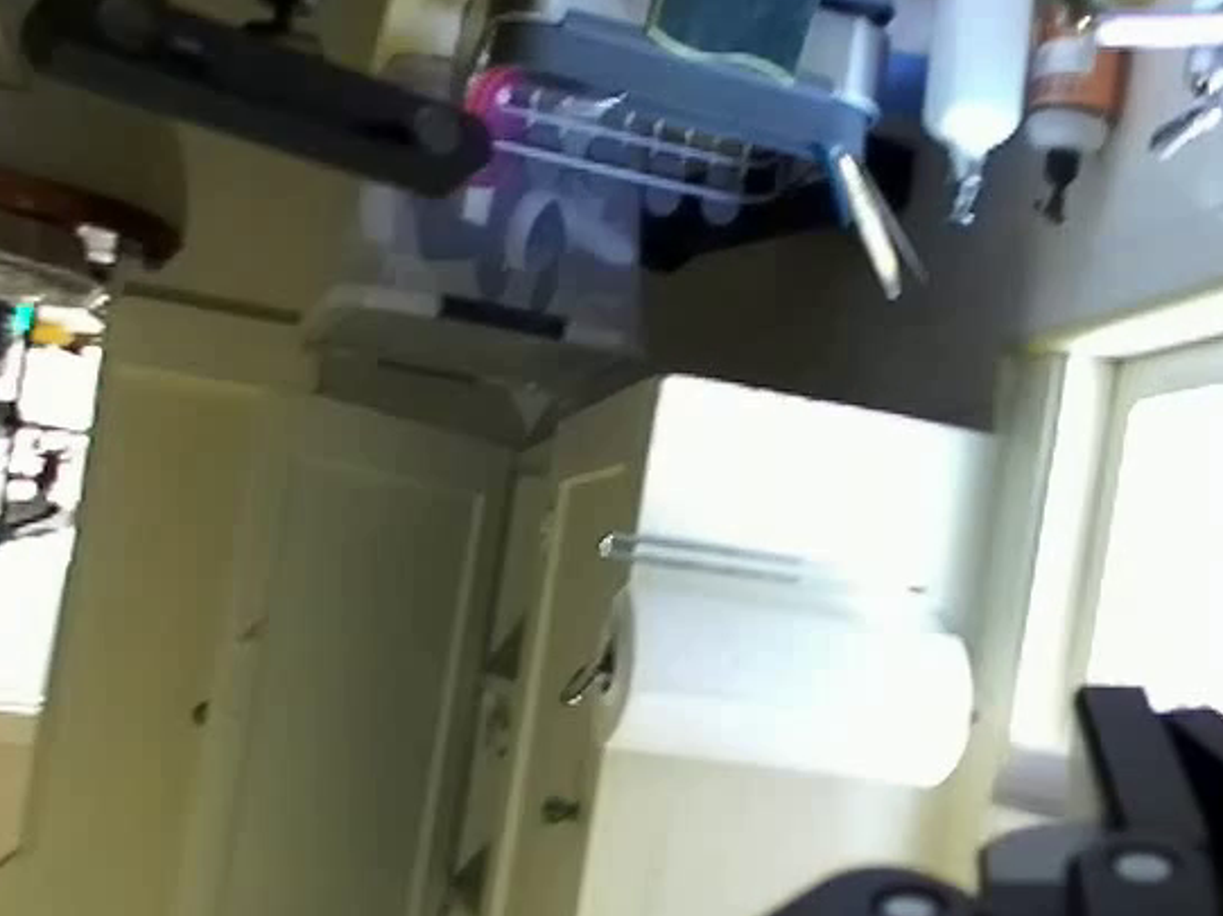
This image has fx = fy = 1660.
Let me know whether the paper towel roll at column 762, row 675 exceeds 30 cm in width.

No.

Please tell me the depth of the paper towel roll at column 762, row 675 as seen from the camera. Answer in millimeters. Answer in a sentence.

The z-distance from the camera to the paper towel roll at column 762, row 675 is 1310 mm.

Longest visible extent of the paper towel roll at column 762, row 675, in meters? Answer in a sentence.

Physically, the paper towel roll at column 762, row 675 is about 0.313 m in length.

